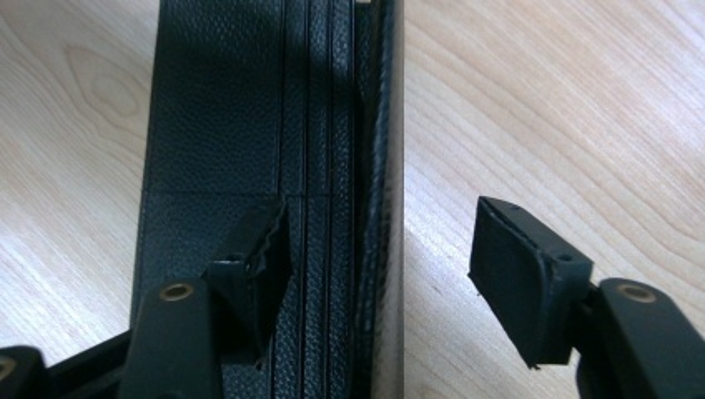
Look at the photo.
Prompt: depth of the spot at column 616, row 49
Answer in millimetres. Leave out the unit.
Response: 171

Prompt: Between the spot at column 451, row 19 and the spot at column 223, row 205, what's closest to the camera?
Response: spot at column 223, row 205

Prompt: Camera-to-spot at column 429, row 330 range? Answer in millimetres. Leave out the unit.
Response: 150

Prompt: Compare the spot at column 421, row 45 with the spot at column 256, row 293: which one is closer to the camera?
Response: spot at column 256, row 293

